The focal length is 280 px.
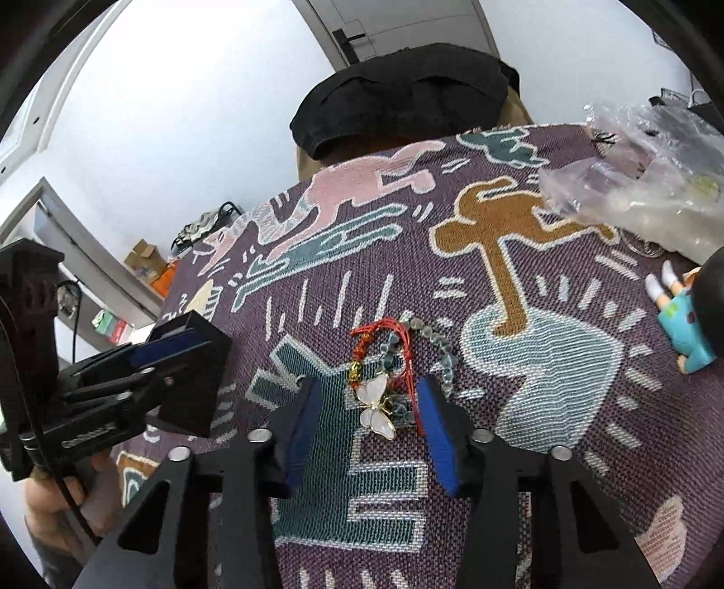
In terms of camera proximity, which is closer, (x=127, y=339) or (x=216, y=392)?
(x=216, y=392)

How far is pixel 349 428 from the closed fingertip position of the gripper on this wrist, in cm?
6.3

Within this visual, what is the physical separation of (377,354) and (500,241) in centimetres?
14.0

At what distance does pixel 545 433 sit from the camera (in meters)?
0.122

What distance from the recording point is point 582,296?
154mm

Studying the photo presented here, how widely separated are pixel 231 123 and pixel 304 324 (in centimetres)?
168.7

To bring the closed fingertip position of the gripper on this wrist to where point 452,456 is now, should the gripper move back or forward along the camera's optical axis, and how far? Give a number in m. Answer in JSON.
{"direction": "back", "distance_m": 0.057}

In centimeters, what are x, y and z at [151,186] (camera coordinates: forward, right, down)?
(147.7, -161.8, -94.7)

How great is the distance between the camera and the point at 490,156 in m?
0.287

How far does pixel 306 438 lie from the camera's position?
0.292 feet

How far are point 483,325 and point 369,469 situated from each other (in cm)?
12.0

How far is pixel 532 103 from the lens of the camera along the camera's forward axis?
892mm

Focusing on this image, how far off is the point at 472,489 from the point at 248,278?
35.4cm

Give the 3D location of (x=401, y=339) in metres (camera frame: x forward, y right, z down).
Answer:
(0.200, 0.025, 0.020)

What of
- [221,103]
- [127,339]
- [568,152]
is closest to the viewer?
[568,152]

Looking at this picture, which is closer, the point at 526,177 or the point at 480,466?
the point at 480,466

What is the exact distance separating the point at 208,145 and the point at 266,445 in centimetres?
193.6

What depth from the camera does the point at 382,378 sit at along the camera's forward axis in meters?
0.162

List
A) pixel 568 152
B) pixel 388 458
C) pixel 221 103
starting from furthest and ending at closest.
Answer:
pixel 221 103, pixel 568 152, pixel 388 458

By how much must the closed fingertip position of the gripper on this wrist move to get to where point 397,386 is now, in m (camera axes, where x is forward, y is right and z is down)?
(0.050, 0.019, 0.013)

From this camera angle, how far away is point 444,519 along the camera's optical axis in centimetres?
11.8

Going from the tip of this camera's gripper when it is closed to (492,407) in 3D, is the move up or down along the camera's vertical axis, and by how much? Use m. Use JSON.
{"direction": "down", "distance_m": 0.020}

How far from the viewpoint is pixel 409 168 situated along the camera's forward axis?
0.341 m

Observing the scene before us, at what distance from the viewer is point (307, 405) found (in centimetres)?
9.8

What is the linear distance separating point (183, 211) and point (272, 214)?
6.187 feet

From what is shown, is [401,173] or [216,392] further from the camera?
[401,173]

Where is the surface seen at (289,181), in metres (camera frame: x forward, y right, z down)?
(1.617, -0.495, -0.843)
